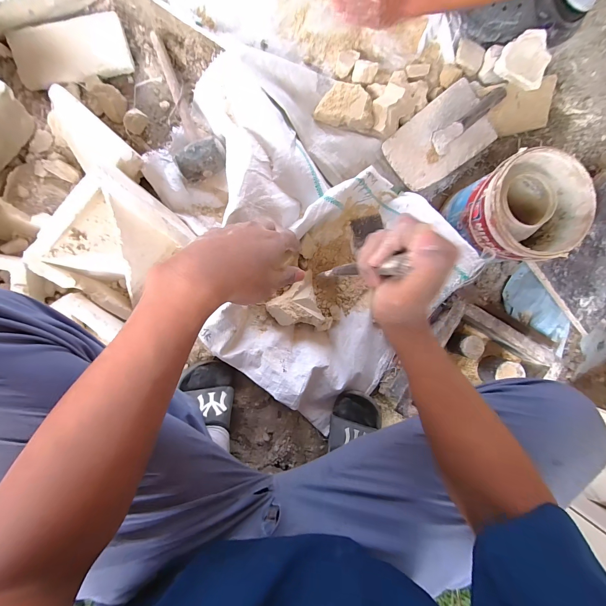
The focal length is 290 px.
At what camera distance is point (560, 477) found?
30.9 cm

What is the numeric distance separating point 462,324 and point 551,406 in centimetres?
29.5

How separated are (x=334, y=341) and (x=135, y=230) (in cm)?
43.4

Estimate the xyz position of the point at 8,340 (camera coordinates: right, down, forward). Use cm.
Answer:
(-21.8, 2.8, 21.2)

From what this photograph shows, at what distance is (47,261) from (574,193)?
35.45 inches

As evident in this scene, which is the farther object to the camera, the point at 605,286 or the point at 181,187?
the point at 605,286

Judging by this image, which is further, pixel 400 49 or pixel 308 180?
pixel 400 49

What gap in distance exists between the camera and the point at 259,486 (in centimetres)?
39.3

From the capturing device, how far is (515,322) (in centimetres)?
65.6

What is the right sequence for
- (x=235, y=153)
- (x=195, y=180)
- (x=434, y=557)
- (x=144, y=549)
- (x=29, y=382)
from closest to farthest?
1. (x=29, y=382)
2. (x=144, y=549)
3. (x=434, y=557)
4. (x=235, y=153)
5. (x=195, y=180)

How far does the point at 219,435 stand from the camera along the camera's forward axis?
50.3 centimetres

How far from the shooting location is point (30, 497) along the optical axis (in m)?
0.18

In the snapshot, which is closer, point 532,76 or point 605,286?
point 532,76

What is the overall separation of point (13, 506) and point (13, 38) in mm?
796

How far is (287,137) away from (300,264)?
24.5cm

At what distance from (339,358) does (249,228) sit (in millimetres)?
421

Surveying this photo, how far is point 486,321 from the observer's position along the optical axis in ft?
1.80

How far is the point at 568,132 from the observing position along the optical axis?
0.66 m

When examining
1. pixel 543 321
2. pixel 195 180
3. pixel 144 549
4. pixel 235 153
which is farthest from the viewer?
pixel 543 321

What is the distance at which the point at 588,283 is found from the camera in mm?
628

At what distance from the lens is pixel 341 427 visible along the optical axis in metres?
0.60

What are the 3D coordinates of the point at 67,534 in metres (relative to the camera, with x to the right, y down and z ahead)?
(-0.150, 0.148, 0.184)

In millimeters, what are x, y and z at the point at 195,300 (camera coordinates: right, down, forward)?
(-78, -2, 209)
